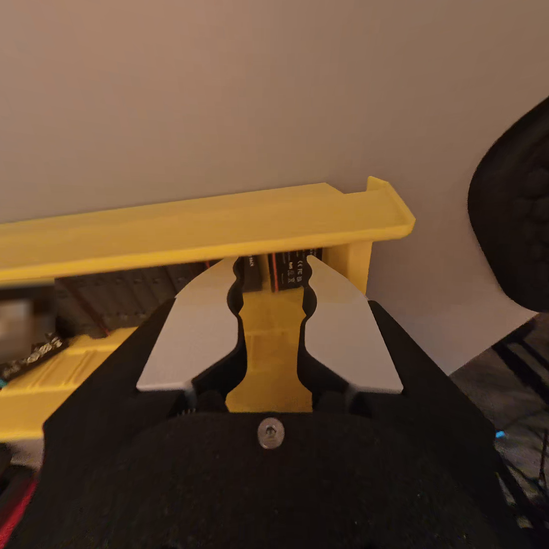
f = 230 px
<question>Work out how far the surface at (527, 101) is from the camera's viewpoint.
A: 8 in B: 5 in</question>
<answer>B</answer>
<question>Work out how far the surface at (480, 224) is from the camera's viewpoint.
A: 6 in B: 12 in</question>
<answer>A</answer>
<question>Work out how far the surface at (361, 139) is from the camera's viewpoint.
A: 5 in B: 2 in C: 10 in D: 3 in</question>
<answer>A</answer>
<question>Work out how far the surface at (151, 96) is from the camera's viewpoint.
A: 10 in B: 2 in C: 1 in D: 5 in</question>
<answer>D</answer>
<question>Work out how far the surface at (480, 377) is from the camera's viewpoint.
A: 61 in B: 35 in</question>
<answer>A</answer>
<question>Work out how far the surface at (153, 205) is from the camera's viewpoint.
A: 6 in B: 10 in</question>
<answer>A</answer>
